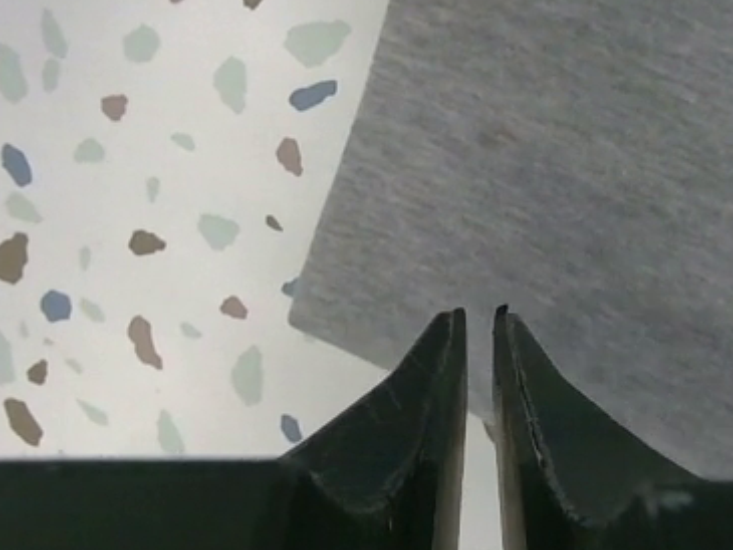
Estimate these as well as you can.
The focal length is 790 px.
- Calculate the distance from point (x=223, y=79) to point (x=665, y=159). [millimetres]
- 130 mm
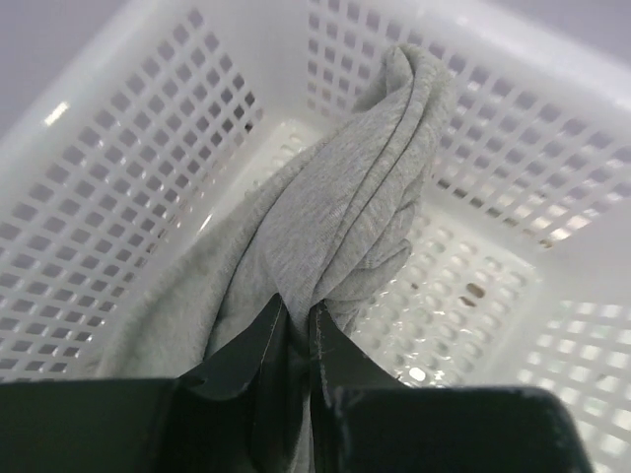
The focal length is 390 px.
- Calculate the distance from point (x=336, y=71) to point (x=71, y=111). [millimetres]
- 124 mm
